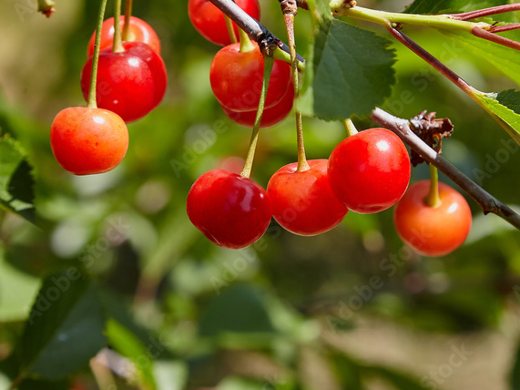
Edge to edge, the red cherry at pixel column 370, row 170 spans 2 centimetres.
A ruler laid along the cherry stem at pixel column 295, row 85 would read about 4 centimetres.
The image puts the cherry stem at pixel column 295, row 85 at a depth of 18 centimetres.
